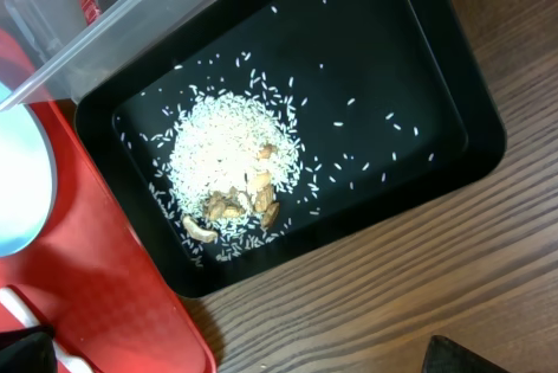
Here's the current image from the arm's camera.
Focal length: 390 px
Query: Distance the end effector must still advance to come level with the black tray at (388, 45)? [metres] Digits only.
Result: 0.225
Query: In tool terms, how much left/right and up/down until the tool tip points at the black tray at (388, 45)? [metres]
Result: right 0.105 / up 0.066
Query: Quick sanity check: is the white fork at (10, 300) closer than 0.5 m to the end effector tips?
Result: yes
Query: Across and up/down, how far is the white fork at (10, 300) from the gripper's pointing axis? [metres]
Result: left 0.251 / down 0.188
